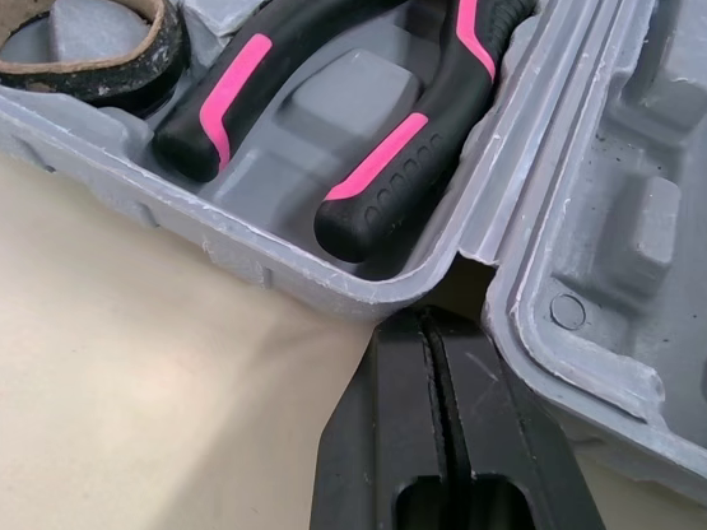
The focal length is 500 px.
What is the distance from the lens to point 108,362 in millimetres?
97

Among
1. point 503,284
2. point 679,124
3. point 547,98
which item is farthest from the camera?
point 679,124

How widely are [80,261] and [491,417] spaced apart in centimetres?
8.8

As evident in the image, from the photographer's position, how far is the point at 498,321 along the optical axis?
7.6 centimetres

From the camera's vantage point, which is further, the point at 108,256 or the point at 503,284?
the point at 108,256

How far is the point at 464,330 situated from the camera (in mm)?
74

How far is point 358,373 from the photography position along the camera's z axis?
71 millimetres

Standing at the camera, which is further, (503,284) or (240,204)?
(240,204)

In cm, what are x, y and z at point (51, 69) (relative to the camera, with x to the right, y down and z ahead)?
(-5.6, -3.6, 9.4)

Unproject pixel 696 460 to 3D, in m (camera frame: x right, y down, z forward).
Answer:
(0.049, 0.028, 0.069)

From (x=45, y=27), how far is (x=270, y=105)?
50mm

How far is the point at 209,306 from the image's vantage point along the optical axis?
10.3cm

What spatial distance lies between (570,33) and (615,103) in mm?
27

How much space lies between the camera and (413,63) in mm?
127

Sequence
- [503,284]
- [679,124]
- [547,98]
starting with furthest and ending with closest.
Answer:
[679,124]
[547,98]
[503,284]

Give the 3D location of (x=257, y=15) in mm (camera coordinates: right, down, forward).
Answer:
(-20, -54, 109)

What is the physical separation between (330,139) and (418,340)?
58mm

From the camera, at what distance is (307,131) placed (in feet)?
0.37

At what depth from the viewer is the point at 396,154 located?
97 millimetres

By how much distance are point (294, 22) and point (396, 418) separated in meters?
0.09

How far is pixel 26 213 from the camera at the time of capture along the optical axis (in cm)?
10.8

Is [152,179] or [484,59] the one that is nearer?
[152,179]
